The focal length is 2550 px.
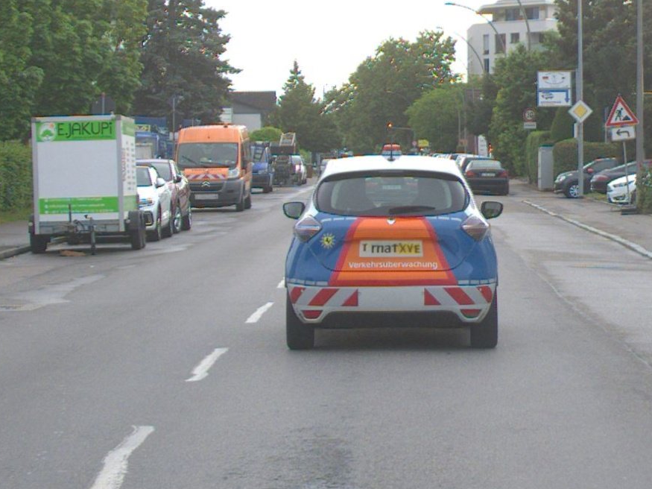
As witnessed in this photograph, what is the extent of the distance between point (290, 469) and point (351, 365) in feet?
21.2

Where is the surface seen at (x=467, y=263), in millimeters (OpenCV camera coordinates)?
(1085, 147, 19519)

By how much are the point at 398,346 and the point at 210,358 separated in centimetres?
153

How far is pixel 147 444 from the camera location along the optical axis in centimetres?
1402

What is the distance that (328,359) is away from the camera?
767 inches

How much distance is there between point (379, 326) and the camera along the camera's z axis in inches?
768

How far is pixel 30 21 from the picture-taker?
66.4m

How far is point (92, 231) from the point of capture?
43366 millimetres

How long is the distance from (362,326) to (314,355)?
0.50 meters

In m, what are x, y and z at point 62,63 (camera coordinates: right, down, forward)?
(-6.83, -4.68, 66.84)

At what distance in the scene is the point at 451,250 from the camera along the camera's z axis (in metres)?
19.6

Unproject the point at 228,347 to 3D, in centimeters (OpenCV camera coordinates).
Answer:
(-79, 83, 2073)

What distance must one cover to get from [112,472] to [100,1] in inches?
2530

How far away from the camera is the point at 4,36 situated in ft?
180

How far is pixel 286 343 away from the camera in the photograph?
2136cm

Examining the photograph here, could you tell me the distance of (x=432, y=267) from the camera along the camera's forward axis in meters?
19.5
